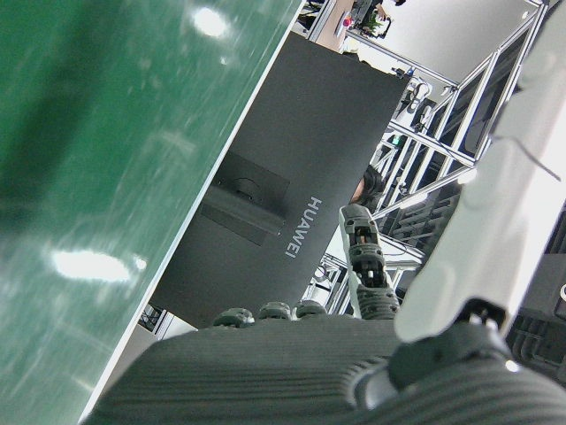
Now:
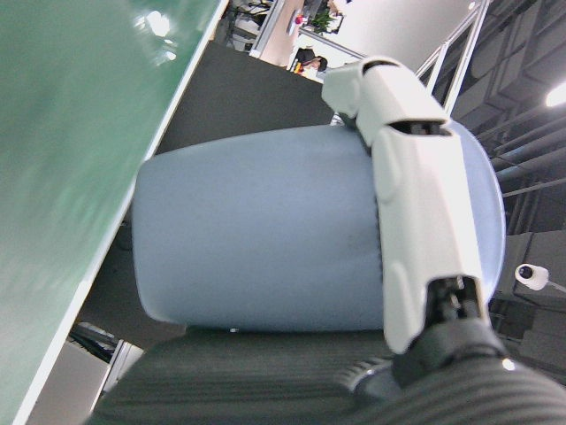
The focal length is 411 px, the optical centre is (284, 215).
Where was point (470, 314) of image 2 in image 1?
on the gripper
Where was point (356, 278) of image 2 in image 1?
out of view
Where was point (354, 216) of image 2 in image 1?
out of view
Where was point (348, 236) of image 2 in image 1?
out of view
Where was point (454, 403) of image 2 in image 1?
on the gripper
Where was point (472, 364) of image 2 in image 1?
on the gripper
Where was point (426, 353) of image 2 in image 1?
on the gripper
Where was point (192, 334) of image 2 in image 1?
on the gripper
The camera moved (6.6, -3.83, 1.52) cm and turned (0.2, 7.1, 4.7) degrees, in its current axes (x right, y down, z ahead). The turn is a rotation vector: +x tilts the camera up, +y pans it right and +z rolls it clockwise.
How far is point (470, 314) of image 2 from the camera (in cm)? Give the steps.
In image 1: it moves with the camera, so can't triangulate
Estimated depth: about 7.3 cm
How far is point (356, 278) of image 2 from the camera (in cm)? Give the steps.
In image 1: out of view, so can't triangulate
Estimated depth: about 10.7 cm
